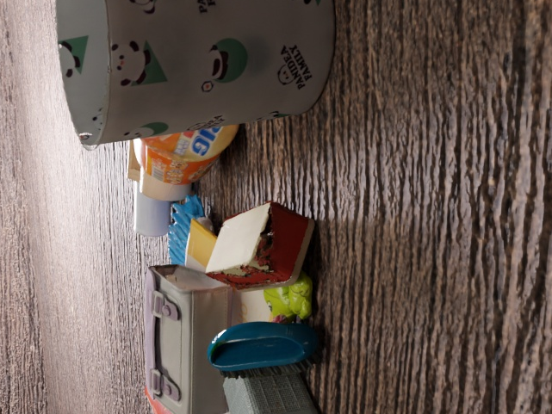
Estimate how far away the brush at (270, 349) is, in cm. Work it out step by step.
Opposite edges: (207, 354), (321, 342)
Physical size across the line of sight: about 13.7 cm
Size in the image = sqrt((321 - 207)^2 + (354 - 342)^2) = 115 px
Focal length: about 790 px
Distance = focal length * physical size / size in the image = 790 * 13.7 / 115 = 94.1 cm
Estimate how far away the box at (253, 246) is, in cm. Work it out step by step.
Opposite edges: (277, 202), (245, 290)
Physical size across the line of sight: about 11.4 cm
Size in the image = sqrt((277 - 245)^2 + (290 - 202)^2) = 94 px
Distance = focal length * physical size / size in the image = 790 * 11.4 / 94 = 95.8 cm
